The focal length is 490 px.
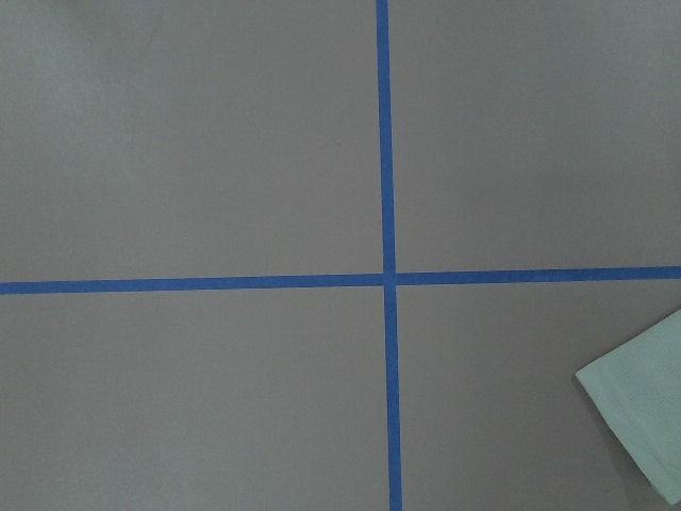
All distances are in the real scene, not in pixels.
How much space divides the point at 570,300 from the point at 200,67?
0.357 metres

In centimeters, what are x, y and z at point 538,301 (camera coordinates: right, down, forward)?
(15.8, 3.5, 39.4)

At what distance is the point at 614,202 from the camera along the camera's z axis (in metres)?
0.395

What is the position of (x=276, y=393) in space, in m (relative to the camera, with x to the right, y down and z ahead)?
(-0.052, 0.109, 0.399)

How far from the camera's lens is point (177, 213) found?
0.408 metres

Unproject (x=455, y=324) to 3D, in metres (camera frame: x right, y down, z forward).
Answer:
(0.092, 0.053, 0.396)

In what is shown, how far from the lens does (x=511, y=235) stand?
39.7 cm

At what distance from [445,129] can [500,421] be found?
23.7 cm

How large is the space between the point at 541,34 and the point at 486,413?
1.014ft

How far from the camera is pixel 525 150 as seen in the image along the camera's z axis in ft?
1.310

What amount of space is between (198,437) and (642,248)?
386 millimetres

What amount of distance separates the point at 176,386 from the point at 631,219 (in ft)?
1.279

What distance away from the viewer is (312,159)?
15.98 inches

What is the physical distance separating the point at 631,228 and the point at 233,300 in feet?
1.064

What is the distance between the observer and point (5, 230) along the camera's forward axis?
41.3 centimetres

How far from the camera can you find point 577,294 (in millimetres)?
393

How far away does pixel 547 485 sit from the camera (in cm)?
38.8

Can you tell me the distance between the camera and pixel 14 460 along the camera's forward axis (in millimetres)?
405
